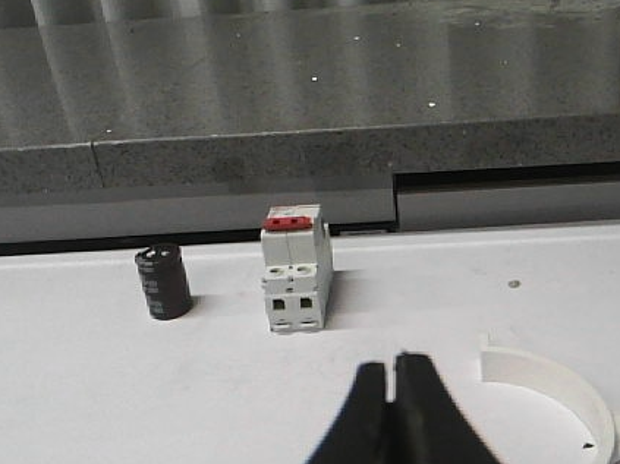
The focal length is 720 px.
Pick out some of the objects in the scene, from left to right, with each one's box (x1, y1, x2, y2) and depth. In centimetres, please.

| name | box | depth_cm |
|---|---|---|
| black cylinder | [135, 244, 193, 321] | 49.0 |
| white circuit breaker | [261, 205, 333, 332] | 46.5 |

